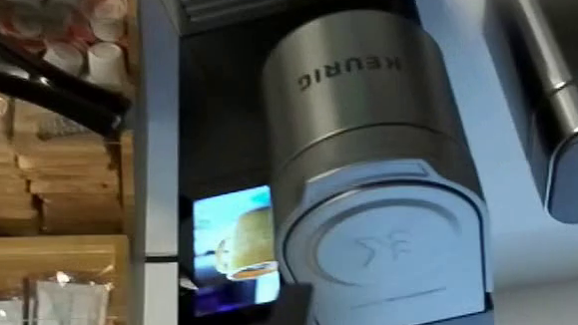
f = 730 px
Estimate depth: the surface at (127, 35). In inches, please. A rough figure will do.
22 inches
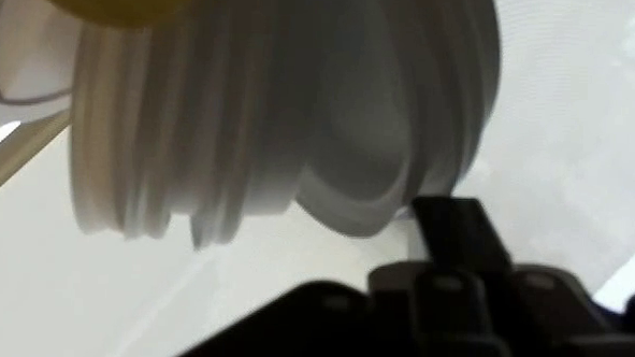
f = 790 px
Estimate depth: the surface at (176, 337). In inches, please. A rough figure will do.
35 inches
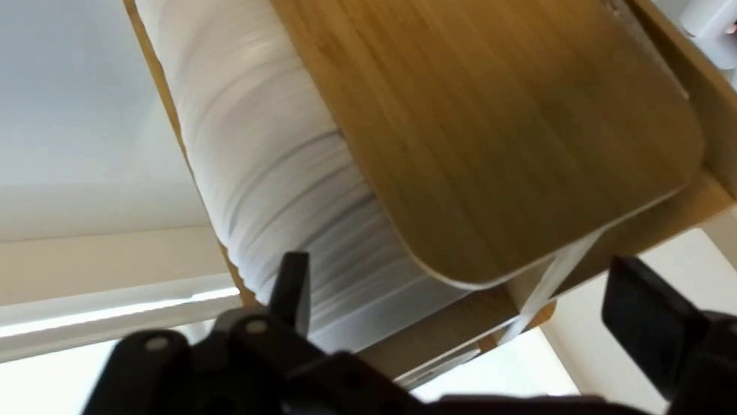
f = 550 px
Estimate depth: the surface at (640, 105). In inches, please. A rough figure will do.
7 inches
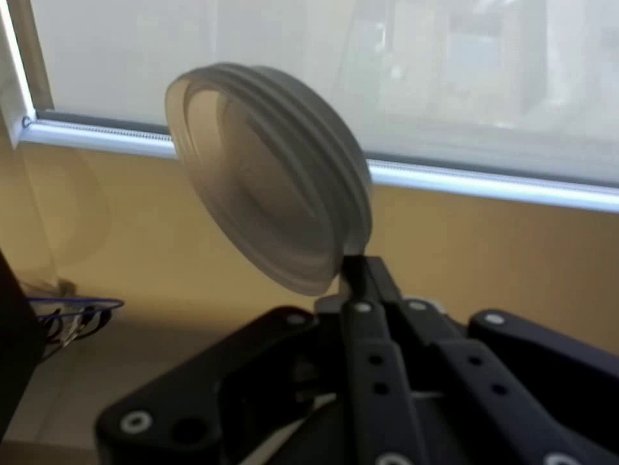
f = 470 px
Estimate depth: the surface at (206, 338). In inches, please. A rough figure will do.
48 inches
